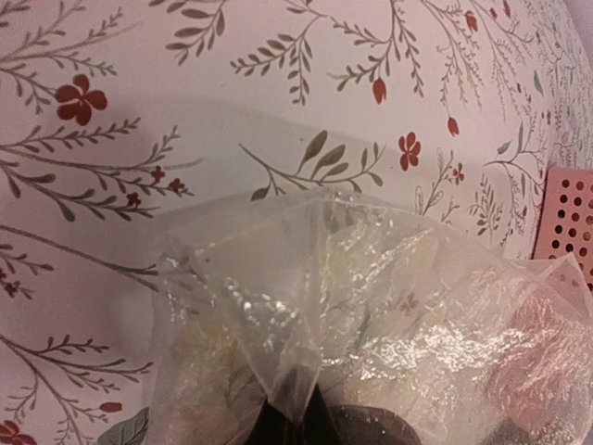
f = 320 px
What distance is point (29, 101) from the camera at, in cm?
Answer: 6.2 cm or so.
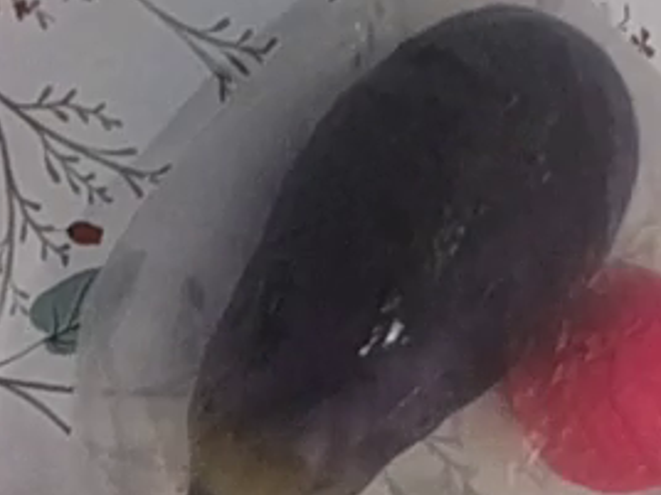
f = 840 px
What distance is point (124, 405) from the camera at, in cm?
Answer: 20.3 cm or so.
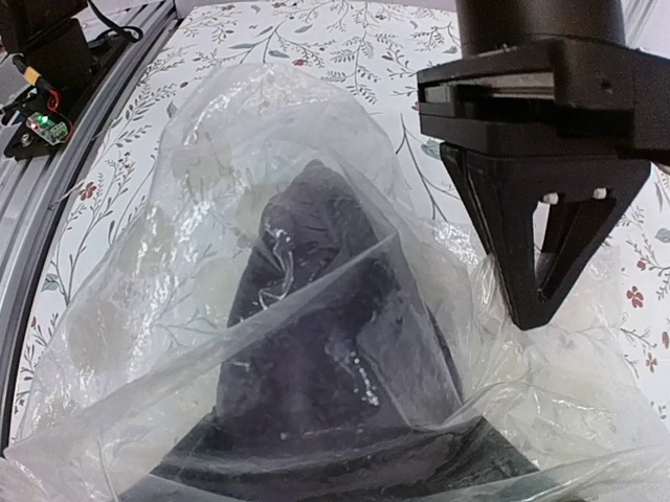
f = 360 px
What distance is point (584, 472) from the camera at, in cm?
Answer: 12.7 cm or so.
